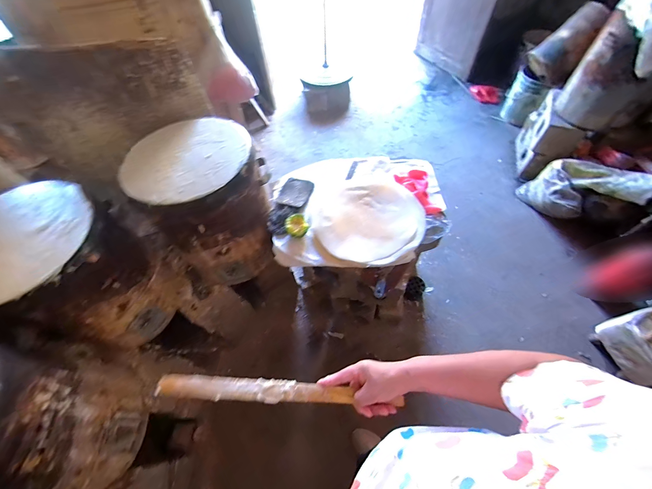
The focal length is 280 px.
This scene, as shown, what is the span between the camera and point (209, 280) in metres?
1.109

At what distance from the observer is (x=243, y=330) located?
1.370m

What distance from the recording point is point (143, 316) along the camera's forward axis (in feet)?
3.116

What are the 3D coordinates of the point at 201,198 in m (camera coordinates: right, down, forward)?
(-0.333, -0.122, 0.750)

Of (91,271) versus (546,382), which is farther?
(91,271)

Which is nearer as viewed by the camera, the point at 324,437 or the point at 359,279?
the point at 359,279

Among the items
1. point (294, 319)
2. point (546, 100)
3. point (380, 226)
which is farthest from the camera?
point (546, 100)

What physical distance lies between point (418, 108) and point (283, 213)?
6.419 ft

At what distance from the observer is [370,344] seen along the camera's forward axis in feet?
4.852

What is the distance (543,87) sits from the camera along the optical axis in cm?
194.3

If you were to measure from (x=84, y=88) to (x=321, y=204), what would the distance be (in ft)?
2.784

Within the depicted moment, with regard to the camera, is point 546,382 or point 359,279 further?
point 359,279

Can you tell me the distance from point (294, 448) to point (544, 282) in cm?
140.7

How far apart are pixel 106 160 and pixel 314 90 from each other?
182.5 cm

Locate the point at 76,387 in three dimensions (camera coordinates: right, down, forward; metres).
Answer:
(-0.634, 0.364, 0.715)

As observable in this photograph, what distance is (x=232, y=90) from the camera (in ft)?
6.367

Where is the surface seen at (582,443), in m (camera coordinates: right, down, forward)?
(0.201, 0.155, 0.219)

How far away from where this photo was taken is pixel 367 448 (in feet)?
3.683

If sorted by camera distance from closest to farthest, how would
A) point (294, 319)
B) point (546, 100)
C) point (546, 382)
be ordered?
1. point (546, 382)
2. point (294, 319)
3. point (546, 100)

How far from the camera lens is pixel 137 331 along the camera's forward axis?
0.960 meters

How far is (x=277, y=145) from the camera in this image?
2239 millimetres

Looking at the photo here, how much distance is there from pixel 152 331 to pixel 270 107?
2.096 meters

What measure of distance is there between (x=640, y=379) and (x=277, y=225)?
1530mm
